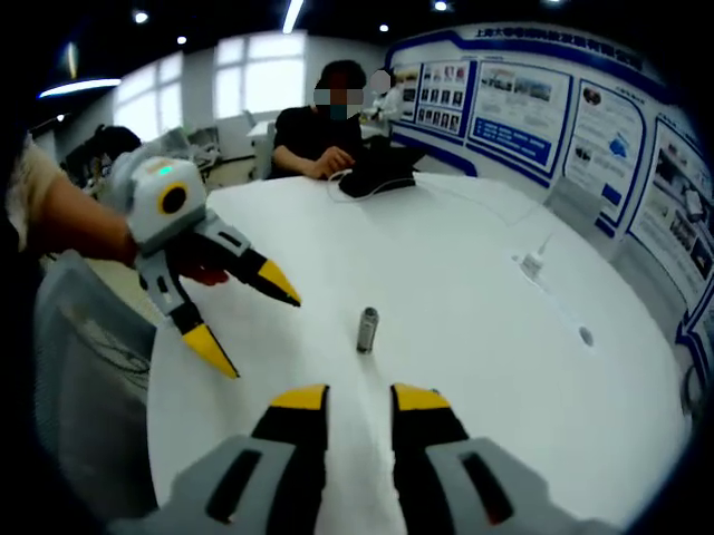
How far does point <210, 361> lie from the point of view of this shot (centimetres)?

That's 13.3 centimetres.

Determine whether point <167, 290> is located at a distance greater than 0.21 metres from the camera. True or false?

false

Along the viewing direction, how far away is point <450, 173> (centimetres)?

Roughly 270.7 centimetres.

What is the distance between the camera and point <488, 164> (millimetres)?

It's about 2084 millimetres away.

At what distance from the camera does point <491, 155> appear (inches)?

Estimated at 78.7 inches.

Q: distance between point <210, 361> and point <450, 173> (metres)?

About 3.192 metres.

